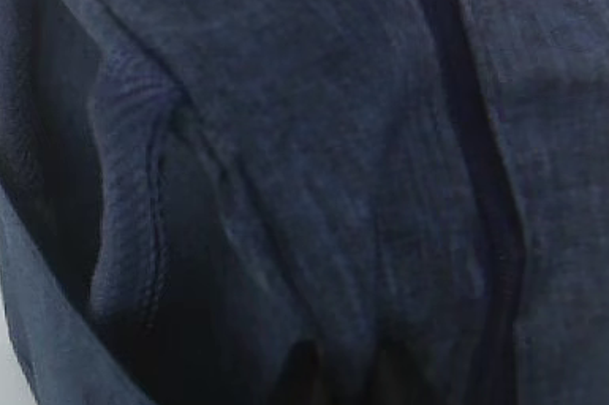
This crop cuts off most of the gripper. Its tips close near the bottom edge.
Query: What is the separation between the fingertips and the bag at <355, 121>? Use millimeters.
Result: approximately 43 mm
